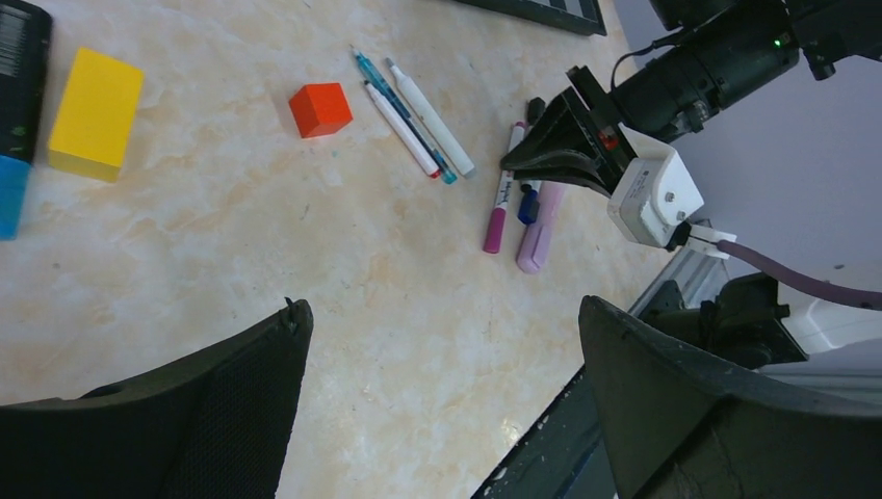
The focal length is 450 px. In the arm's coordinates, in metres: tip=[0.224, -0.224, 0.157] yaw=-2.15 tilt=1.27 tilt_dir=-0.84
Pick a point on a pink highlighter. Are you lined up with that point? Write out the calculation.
Pink highlighter: pixel (537, 236)
Spot straight below the gripper: (287, 341)
Error right in the picture: about 0.210 m
Error up in the picture: about 0.105 m
Picture right, in the arm's axes = (cos(yaw), sin(yaw)) = (cos(-2.15), sin(-2.15)) = (-0.547, -0.837)
Picture up, in the arm's axes = (-sin(yaw), cos(yaw)) = (0.837, -0.547)
Move = error right * picture right + error up * picture up = 0.210 * (-0.547, -0.837) + 0.105 * (0.837, -0.547) = (-0.027, -0.233) m
Goal = tip + move = (0.224, -0.224) + (-0.027, -0.233) = (0.197, -0.457) m
Length of the move = sqrt((-0.027)^2 + (-0.233)^2) = 0.235 m
Lined up (within 0.02 m)? 0.235 >= 0.02, so no
